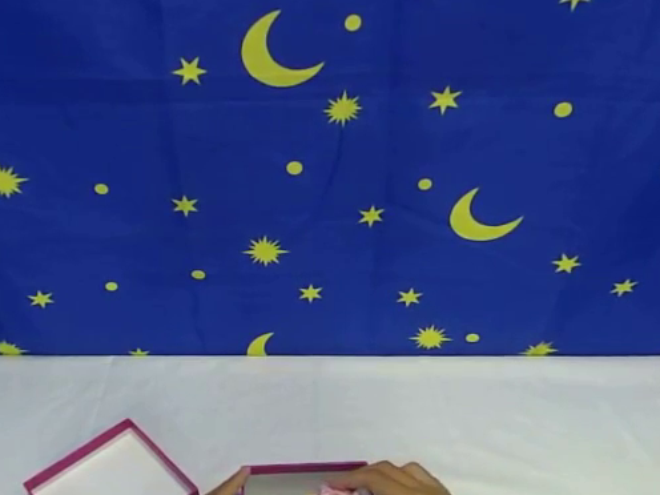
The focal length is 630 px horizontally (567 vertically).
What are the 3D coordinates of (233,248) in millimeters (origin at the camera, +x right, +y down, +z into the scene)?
(-103, 0, 658)

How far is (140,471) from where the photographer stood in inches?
23.42

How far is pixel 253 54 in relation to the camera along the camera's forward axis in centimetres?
52.3

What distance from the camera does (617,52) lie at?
0.554 metres

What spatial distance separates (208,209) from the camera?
24.57 inches

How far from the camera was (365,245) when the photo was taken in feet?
2.209

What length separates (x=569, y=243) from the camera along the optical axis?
66.6 centimetres

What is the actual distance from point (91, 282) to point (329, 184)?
0.285 m

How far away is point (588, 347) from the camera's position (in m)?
0.775

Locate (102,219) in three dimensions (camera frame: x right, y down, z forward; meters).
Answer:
(-0.230, -0.032, 0.615)

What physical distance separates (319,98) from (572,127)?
0.228 m

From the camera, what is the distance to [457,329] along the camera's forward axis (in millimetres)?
745

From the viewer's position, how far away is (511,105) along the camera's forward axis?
0.581 m

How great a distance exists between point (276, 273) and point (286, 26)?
292 mm

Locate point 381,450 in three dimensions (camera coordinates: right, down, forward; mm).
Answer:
(51, 231, 650)

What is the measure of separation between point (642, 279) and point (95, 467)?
60.9cm
